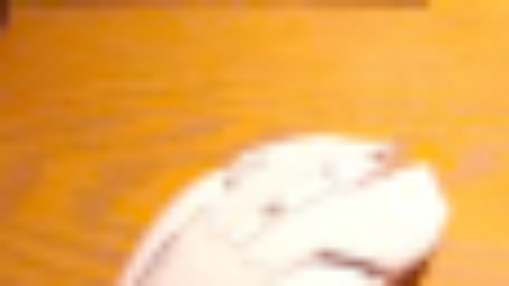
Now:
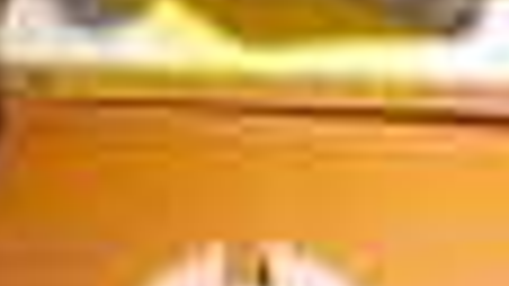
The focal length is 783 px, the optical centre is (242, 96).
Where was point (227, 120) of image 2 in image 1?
[167, 7]
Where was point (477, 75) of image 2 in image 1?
out of view
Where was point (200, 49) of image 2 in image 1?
out of view
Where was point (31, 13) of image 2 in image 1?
out of view
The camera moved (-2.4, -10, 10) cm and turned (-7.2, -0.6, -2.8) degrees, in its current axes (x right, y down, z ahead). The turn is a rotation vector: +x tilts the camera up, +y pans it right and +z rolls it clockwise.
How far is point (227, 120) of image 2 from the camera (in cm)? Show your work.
Same point in image 1: (167, 7)
Lens distortion: small
Corrected for the turn = (167, 7) rotated by (7.2, 0.6, 2.8) degrees = (181, -98)
Shift in y = -98 - 120 = -218 px
Pixels from centre = -98 - 96 = -194 px
Depth = (focal length * move down - pixels from centre * move ahead) / shift = (783 * (-10) - (-194) * 10) / (-218) = (-7830 - (-1940)) / (-218) = -5890 / (-218) = 27.0 cm
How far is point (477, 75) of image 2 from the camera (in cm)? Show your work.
Same point in image 1: out of view, so can't triangulate
Depth by eye ~ 25.3 cm
